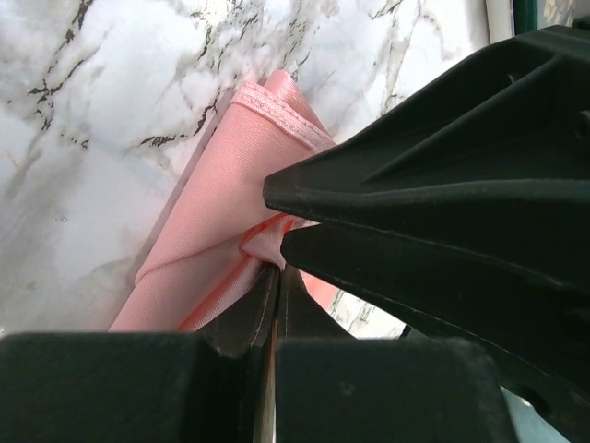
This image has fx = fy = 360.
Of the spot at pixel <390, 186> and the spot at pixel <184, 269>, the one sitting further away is the spot at pixel <184, 269>.
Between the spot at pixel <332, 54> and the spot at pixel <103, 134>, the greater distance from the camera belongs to the spot at pixel <332, 54>.
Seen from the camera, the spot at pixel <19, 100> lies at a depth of 3.3 inches.
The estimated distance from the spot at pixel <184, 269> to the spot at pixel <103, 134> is 1.9 inches.
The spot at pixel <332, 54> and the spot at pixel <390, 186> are 3.4 inches apart.
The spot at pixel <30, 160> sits 3.5 inches from the camera.
